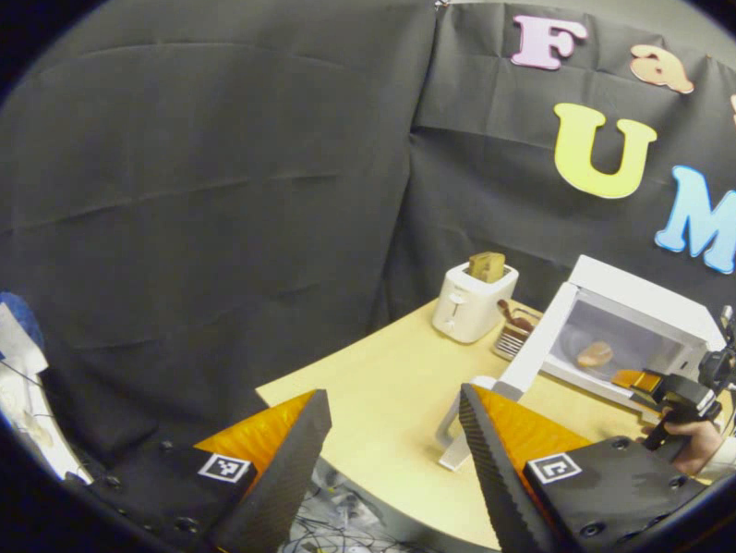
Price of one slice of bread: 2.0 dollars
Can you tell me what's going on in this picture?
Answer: A gripper with orange-lined jaws faces a pale wooden table with small kitchen appliances, while someone at the right holds another orange-tipped gripper near an open white microwave with a piece of food inside.
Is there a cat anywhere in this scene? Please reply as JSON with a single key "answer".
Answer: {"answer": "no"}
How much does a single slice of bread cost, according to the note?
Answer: One slice of bread costs 2.0 dollars.
Depth of pixel (257, 262) from the viewer?
Answer: The camera sees pixel (257, 262) at a depth of 0.761 metres.
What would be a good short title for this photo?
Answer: Grippers in a mock kitchen
